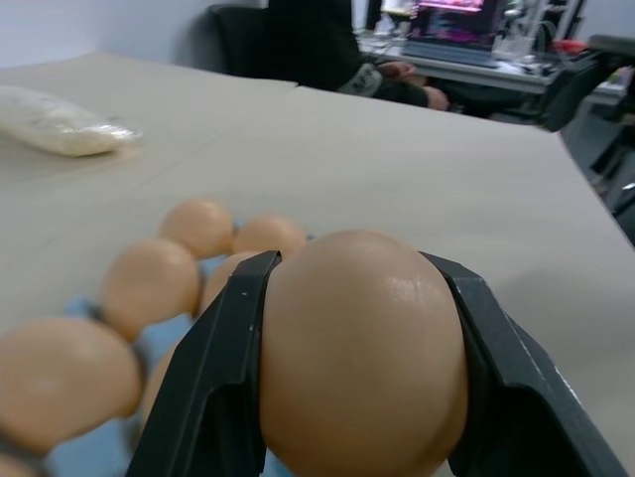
Input: Depth reading at the surface at 308,410?
Options: 4 cm | 6 cm | 2 cm
Output: 6 cm
Input: Farther one, the surface at 408,364 or the surface at 138,357?
Options: the surface at 138,357 | the surface at 408,364
Output: the surface at 138,357
Input: Which is farther away in this picture, the surface at 317,327 or the surface at 579,173?
Options: the surface at 579,173 | the surface at 317,327
Output: the surface at 579,173
Input: How far from the surface at 462,348 is the surface at 408,364?
Output: 1 cm
Input: Estimate the distance that separates the surface at 299,396 and the surface at 138,357.
Options: 12 cm | 6 cm | 3 cm
Output: 12 cm
Input: Estimate depth: the surface at 462,348.
Options: 11 cm | 6 cm | 17 cm
Output: 6 cm
Input: What depth does the camera see the surface at 299,396 at?
Options: 11 cm | 3 cm | 2 cm | 6 cm
Output: 6 cm
Input: Can you estimate how far the surface at 317,327 is from the surface at 579,173?
Options: 30 cm | 53 cm
Output: 53 cm
